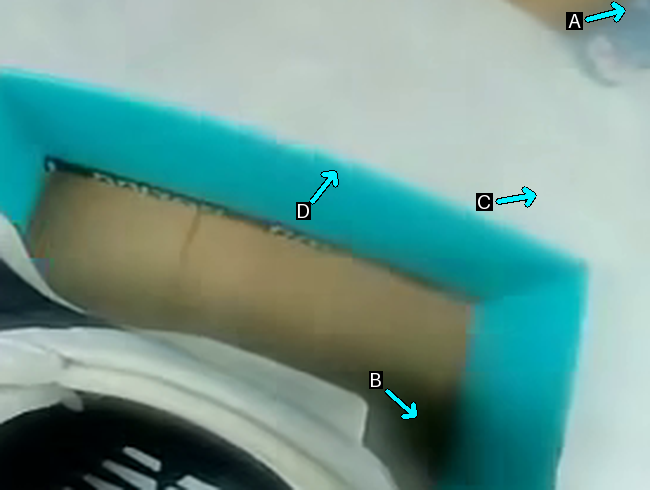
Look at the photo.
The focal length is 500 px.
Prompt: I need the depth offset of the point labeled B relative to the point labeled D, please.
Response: ~11.3 cm.

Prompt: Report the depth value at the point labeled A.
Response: ~139.1 cm.

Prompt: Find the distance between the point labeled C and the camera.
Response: ~142.8 cm.

